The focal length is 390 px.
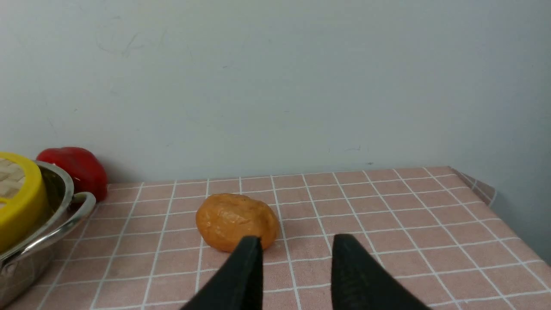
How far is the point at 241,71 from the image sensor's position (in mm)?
534

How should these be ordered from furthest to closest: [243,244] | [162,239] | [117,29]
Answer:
[117,29], [162,239], [243,244]

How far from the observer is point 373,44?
527 mm

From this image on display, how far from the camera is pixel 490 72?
0.551 meters

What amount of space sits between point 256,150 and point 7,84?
34.6 centimetres

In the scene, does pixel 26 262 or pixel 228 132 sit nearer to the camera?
pixel 26 262

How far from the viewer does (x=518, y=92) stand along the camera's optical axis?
1.861 feet

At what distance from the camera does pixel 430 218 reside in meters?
0.468

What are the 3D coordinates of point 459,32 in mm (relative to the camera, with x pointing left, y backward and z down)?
(-235, -524, -173)

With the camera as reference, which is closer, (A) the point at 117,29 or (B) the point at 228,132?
(A) the point at 117,29

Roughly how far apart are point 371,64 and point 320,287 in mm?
315

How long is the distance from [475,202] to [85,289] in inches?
17.93

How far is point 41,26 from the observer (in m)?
0.495

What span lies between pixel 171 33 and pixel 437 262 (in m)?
0.419

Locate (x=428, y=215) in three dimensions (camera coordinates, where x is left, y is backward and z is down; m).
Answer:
(-0.175, -0.474, 0.065)

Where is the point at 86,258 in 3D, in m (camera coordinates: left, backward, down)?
(0.216, -0.429, 0.106)

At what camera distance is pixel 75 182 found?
49.7 cm

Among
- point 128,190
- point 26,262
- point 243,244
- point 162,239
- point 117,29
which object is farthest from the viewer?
point 128,190

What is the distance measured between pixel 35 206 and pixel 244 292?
379 millimetres

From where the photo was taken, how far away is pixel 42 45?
50.5cm

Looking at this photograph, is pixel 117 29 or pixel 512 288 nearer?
pixel 512 288

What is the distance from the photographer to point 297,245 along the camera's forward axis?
1.419 feet

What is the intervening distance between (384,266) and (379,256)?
15 mm
